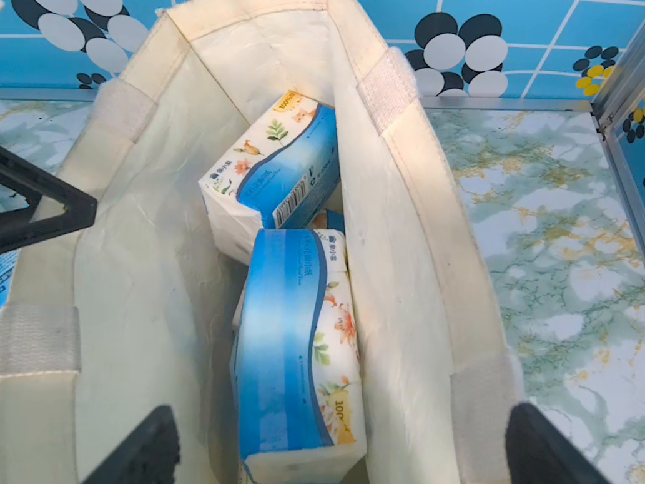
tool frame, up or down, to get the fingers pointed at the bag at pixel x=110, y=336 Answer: Down
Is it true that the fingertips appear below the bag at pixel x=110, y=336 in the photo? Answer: Yes
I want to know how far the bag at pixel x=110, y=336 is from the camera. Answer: 9.3 inches
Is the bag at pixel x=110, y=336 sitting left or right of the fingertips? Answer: Left
